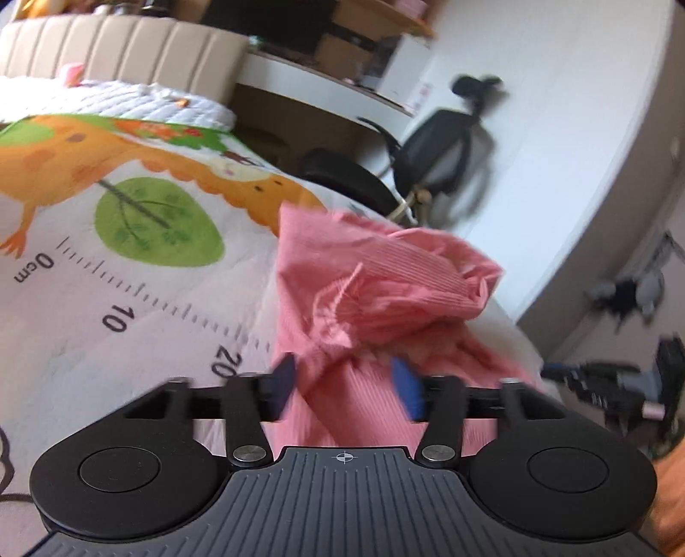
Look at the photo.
Looking at the cartoon bedspread seen at (129, 300) and the spot at (385, 525), the camera sits closer to the spot at (385, 525).
Looking at the spot at (510, 310) and the spot at (221, 237), the camera sits closer to the spot at (221, 237).
Looking at the spot at (106, 262) and the spot at (545, 168), the camera sits closer to the spot at (106, 262).
Looking at the spot at (213, 161) and the spot at (237, 88), the camera sits closer to the spot at (213, 161).
The vector from the spot at (213, 161) to the cartoon bedspread seen at (129, 300) has a length of 0.301m.
The vector from the spot at (510, 310) to the spot at (237, 88) has a length of 1.729m.
